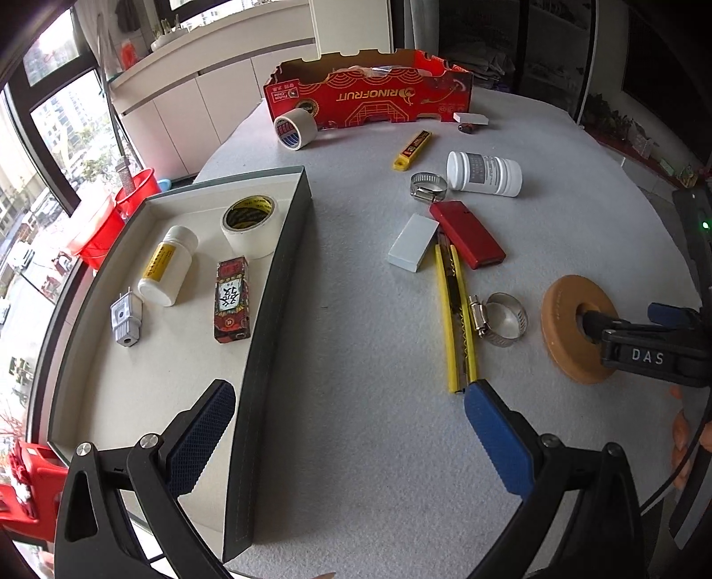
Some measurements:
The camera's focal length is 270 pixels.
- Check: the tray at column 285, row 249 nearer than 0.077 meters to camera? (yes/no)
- no
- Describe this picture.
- A gripper is held over a table with a large shallow tray on the left and assorted small items such as bottles, tape rolls and metal clamps.
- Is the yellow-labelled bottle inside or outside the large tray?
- Inside
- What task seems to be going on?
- Sorting small items with grippers
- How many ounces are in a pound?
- 16 ounces
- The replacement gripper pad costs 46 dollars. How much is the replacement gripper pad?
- The replacement gripper pad costs 46 dollars.
